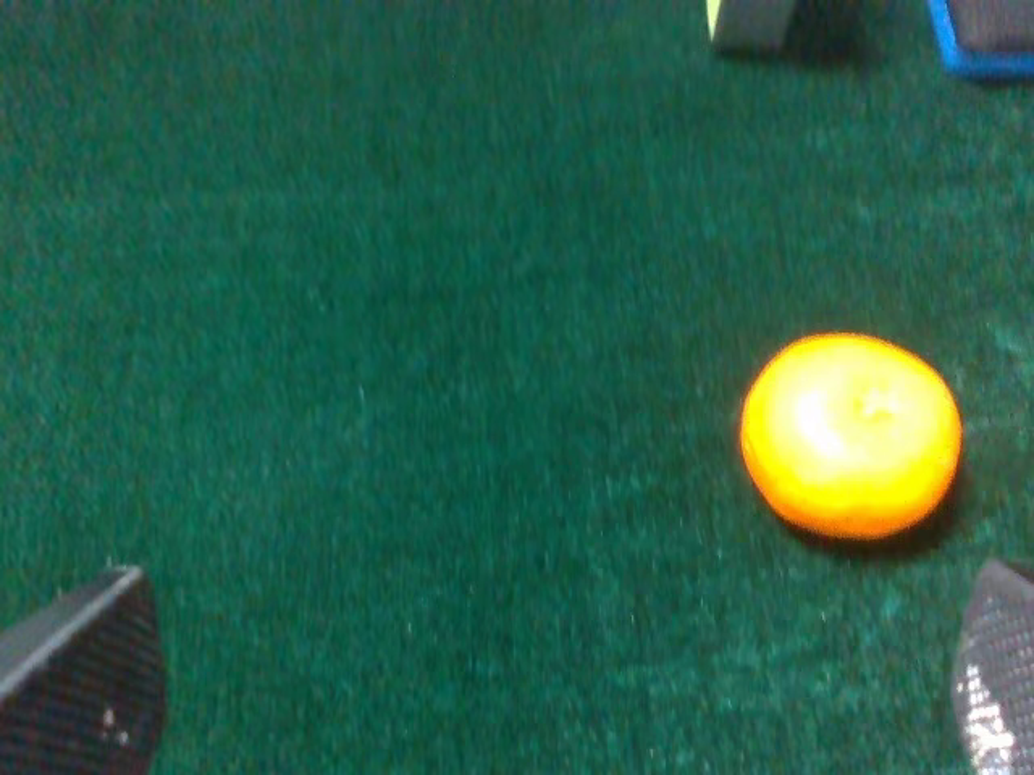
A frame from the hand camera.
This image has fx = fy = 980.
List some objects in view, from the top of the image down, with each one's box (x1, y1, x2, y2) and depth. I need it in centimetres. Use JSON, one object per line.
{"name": "blue and black object", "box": [927, 0, 1034, 81], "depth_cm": 45.4}
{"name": "orange tangerine", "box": [740, 333, 963, 539], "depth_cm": 33.4}

